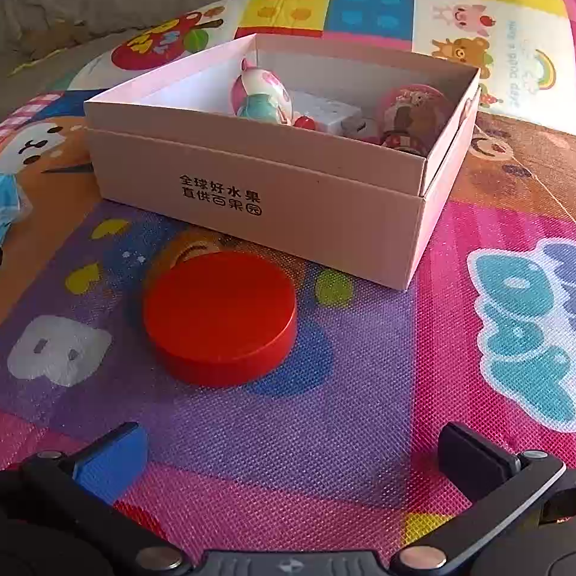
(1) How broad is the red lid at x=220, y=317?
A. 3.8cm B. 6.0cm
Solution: B
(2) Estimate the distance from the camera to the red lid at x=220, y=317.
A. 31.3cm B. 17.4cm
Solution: B
